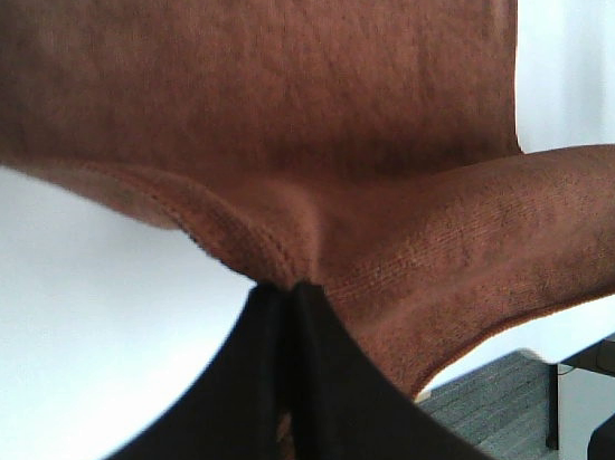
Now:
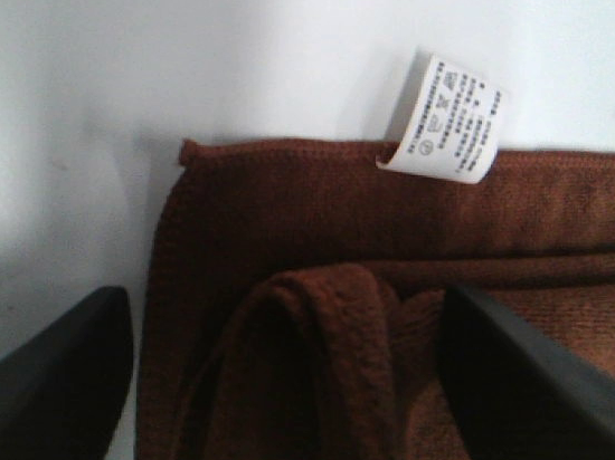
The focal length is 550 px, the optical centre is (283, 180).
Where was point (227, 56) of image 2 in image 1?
out of view
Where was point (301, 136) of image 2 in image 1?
out of view
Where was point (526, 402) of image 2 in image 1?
on the gripper
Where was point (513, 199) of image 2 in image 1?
out of view
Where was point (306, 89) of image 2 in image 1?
out of view
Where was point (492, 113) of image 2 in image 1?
out of view
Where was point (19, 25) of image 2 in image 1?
out of view
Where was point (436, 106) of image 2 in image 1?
out of view
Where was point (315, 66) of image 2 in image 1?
out of view
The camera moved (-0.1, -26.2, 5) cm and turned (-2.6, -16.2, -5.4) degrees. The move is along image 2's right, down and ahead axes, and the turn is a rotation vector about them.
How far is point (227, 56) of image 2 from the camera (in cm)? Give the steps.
In image 1: out of view, so can't triangulate
Estimated depth: about 12.6 cm
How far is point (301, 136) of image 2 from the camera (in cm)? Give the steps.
In image 1: out of view, so can't triangulate
Estimated depth: about 13.5 cm
